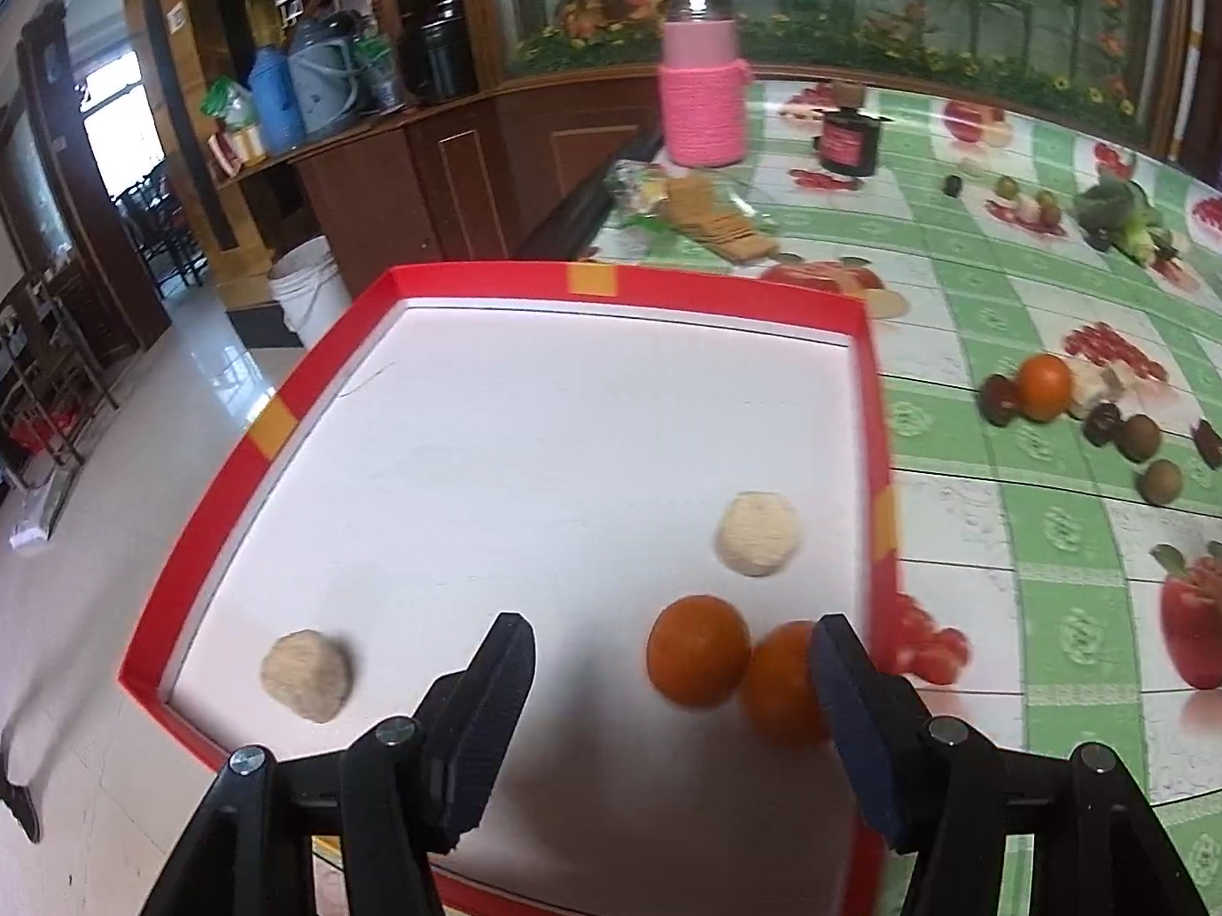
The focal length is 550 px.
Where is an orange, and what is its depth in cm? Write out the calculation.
Position in the image: (700, 647)
Edge pixels: (698, 595), (698, 707)
Size in the image = 707 - 595 = 112 px
Actual size ~ 3.0 cm
Depth = focal length * actual size / size in the image = 550 * 3.0 / 112 = 14.7 cm
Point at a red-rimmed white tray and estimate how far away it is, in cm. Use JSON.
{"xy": [537, 438], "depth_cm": 21.7}
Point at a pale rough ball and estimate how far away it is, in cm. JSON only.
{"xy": [306, 671], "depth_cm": 13.2}
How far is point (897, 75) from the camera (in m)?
0.950
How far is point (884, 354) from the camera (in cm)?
25.8
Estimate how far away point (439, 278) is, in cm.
27.1
